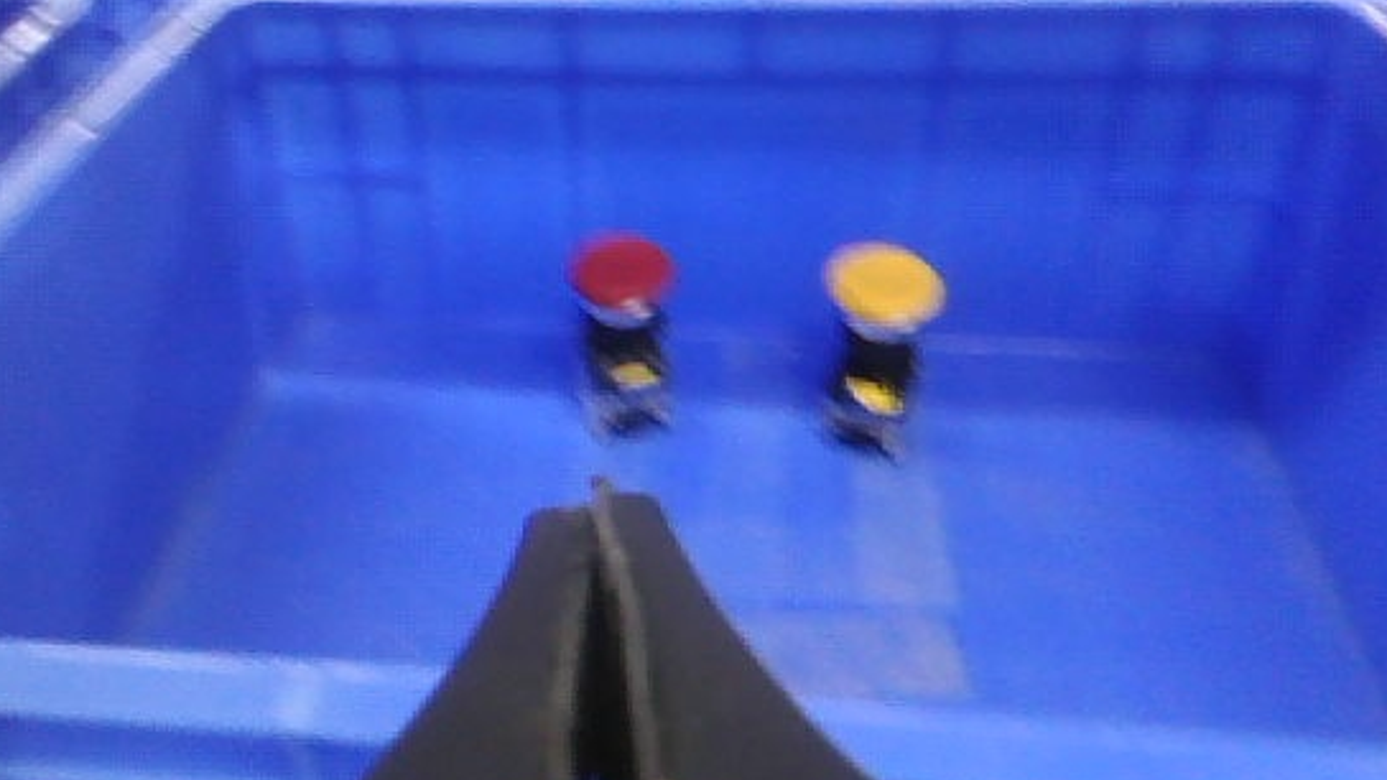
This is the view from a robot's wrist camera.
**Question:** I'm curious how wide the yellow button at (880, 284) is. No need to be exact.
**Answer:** 4 cm

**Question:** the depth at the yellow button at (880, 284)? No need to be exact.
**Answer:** 45 cm

